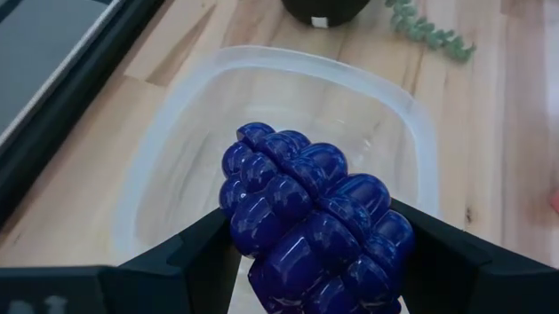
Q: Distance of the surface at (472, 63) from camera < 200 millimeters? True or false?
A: false
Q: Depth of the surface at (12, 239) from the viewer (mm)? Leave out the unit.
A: 187
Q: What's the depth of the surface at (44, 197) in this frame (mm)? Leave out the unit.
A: 199
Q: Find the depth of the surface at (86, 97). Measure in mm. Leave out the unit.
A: 227
